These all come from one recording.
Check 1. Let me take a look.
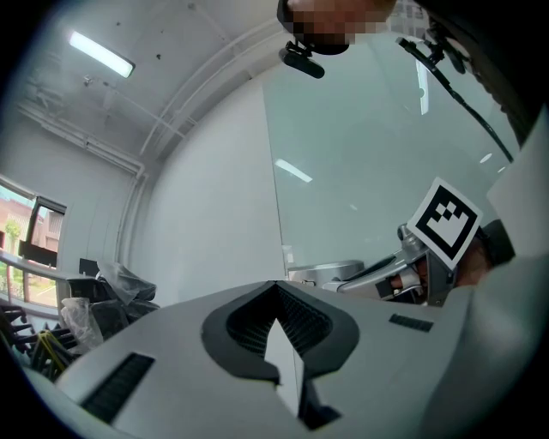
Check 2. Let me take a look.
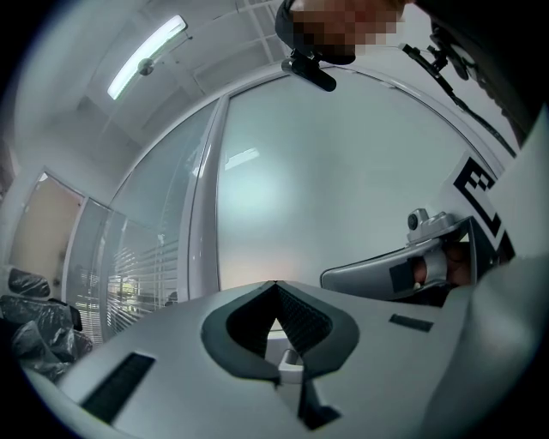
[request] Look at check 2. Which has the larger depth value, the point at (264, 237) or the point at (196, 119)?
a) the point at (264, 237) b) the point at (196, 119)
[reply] b
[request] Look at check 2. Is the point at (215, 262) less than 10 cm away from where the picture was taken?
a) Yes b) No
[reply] b
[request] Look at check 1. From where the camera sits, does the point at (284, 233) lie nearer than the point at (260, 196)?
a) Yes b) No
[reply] a
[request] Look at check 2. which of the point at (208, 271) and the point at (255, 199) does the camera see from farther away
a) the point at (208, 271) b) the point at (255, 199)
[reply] b
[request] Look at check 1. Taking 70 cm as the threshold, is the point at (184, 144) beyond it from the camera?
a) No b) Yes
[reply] b
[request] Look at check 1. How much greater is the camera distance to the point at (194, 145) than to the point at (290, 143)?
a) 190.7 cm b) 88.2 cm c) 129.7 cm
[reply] b
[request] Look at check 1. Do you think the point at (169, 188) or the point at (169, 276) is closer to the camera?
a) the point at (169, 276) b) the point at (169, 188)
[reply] a
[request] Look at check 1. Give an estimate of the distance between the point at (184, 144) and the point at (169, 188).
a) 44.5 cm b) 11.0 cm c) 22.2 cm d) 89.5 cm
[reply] d
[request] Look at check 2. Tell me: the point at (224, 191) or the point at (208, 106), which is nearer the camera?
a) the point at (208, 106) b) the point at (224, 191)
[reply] b
